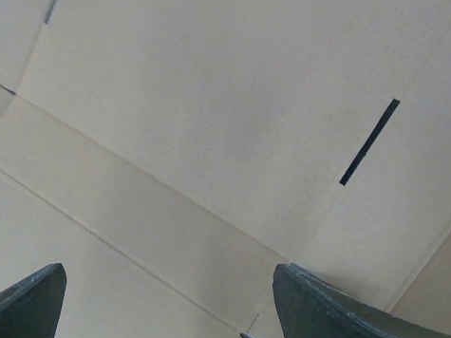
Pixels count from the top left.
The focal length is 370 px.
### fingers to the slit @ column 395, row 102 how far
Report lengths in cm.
21.5 cm

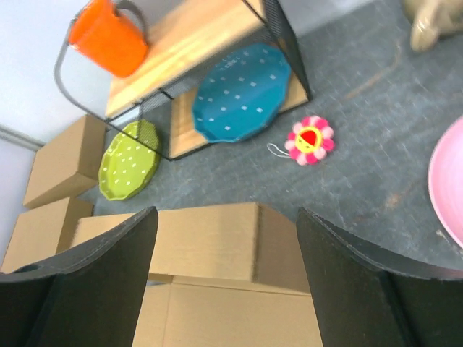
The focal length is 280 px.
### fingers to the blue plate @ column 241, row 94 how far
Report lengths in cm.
38.9 cm

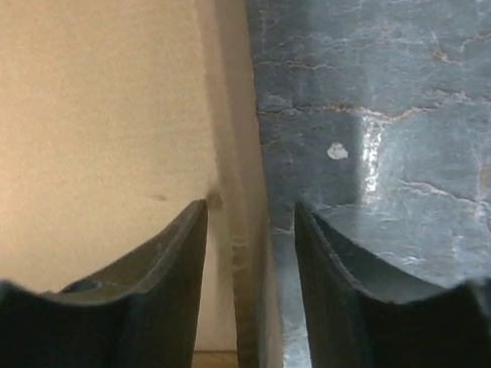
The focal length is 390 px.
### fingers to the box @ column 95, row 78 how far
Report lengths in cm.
7.8 cm

